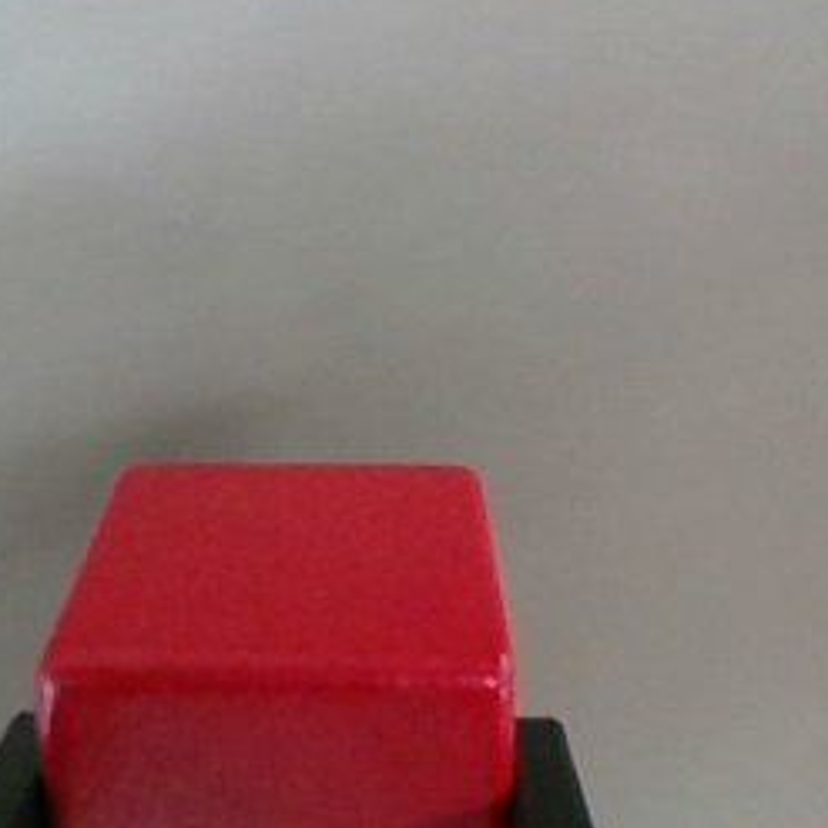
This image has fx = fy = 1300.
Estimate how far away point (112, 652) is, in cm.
13.8
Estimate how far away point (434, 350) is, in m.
0.38
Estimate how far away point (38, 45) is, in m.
0.34
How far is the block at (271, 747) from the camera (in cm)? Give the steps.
Actual size ≈ 5.0 cm
Edges: (41, 747), (511, 747)
Apparent size = 511 - 41 = 470 px
Distance from the camera = focal length · actual size / apparent size = 1300 · 5.0 / 470 = 13.8 cm
